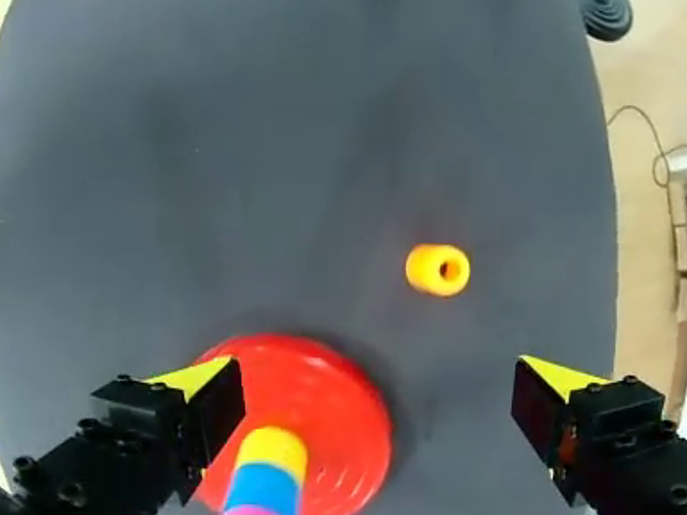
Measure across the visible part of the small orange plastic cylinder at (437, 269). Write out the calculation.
True span ~ 2.9 cm
Edge pixels: (434, 294), (440, 246)
Apparent span = sqrt((440 - 434)**2 + (294 - 246)**2) = 48 px
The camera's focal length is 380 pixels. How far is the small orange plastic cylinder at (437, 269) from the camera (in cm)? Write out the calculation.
Depth = focal length * true span / apparent span = 380 * 2.9 / 48 = 23.0 cm
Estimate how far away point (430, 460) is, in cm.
26.4
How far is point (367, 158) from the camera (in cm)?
27.3
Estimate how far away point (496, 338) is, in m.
0.28
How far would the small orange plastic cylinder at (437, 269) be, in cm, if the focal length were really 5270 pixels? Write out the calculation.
Depth = focal length * true span / apparent span = 5270 * 2.9 / 48 = 318.4 cm
